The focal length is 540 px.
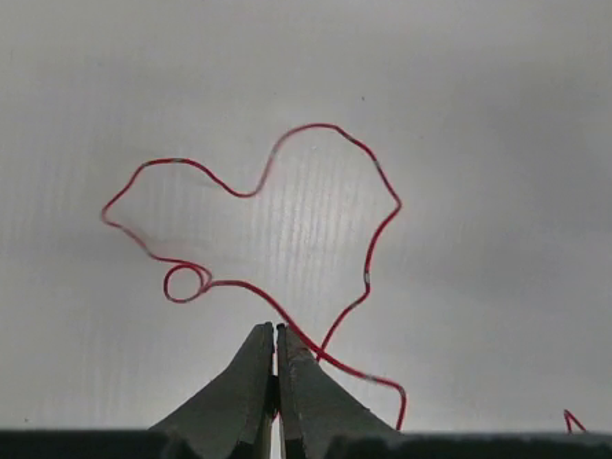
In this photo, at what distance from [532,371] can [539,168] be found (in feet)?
0.325

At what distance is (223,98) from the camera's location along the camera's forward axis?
0.744 feet

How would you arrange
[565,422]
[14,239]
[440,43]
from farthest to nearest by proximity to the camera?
1. [565,422]
2. [440,43]
3. [14,239]

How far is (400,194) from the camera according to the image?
0.245m

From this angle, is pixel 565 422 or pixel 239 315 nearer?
pixel 239 315

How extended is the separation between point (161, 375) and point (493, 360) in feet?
0.518

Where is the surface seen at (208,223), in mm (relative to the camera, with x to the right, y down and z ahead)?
(-42, -2, 230)

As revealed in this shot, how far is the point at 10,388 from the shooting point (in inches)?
8.66

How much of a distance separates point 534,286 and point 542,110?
0.268 feet

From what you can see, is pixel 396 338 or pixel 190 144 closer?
pixel 190 144

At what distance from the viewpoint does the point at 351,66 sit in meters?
0.236

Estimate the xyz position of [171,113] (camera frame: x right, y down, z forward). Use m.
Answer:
(-0.056, -0.047, 0.223)

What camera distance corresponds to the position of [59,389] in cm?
22.4

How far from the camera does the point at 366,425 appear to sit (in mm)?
78

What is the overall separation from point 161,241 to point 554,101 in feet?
0.616

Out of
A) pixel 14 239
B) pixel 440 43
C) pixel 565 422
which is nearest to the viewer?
pixel 14 239

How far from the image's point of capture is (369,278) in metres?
0.246

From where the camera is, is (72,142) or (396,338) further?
(396,338)

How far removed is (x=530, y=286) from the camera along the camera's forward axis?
0.859 feet

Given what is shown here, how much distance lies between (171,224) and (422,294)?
11.8 cm

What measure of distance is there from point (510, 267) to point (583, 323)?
2.01 inches

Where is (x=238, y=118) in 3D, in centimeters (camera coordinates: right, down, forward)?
(-2.8, -4.6, 22.9)

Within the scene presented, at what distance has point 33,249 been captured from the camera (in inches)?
8.56
